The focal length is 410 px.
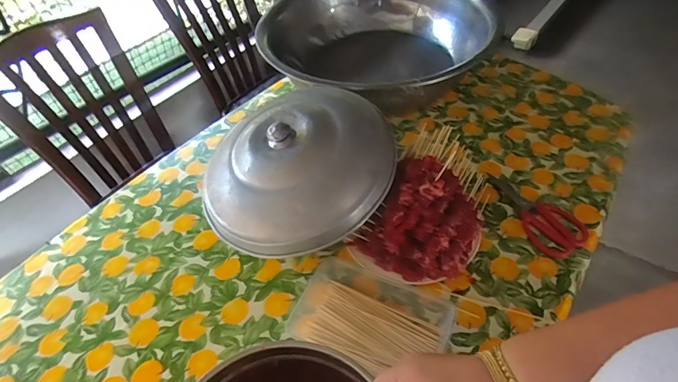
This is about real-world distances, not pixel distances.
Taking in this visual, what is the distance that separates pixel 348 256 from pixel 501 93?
2.124ft

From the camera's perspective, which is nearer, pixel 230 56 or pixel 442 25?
pixel 442 25

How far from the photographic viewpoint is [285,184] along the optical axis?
65.7cm

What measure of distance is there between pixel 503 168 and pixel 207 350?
0.69 meters

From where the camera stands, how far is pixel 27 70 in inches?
44.04

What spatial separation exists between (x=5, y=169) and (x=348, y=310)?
4.244 feet

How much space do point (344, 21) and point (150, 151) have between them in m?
0.81

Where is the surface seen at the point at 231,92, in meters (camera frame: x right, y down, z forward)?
(-0.434, -0.396, 1.645)

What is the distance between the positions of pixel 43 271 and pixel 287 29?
788mm

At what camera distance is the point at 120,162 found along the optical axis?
4.502 feet

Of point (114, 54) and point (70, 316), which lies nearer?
point (70, 316)

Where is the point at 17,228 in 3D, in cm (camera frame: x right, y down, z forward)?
(-101.5, 11.8, 128.9)

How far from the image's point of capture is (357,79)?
4.082ft

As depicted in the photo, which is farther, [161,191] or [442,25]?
[442,25]

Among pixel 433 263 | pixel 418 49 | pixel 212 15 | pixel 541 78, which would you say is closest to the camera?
pixel 433 263

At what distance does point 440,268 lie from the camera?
0.68m

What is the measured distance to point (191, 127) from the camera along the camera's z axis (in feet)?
5.31

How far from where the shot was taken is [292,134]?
27.42 inches

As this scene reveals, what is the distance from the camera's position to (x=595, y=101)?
1018mm

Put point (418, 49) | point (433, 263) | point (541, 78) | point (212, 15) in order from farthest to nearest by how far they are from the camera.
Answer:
point (212, 15) → point (418, 49) → point (541, 78) → point (433, 263)

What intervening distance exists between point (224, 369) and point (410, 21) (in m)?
1.07

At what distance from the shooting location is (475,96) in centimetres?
106.6

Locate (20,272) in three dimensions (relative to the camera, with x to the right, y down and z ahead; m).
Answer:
(-0.621, 0.159, 0.796)
